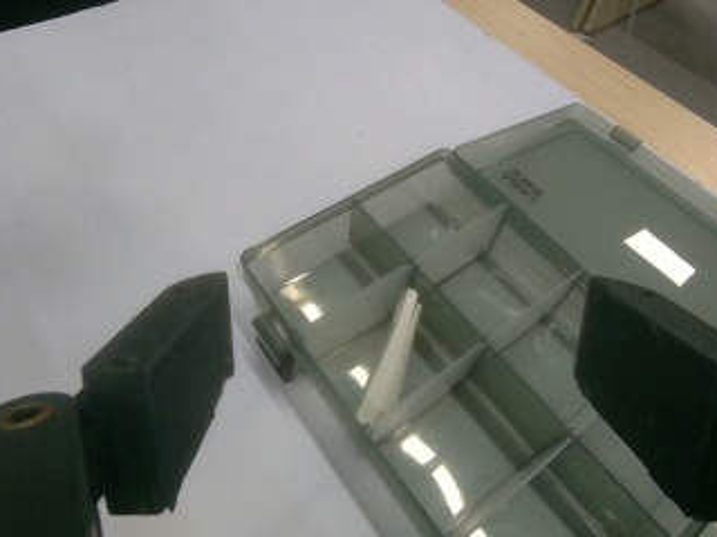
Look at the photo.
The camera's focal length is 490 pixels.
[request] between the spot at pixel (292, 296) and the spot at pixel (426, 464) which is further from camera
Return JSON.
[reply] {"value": "spot at pixel (292, 296)"}
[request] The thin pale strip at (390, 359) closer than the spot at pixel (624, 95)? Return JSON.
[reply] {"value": true}
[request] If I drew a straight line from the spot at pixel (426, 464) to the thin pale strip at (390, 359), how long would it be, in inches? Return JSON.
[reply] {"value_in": 1.9}
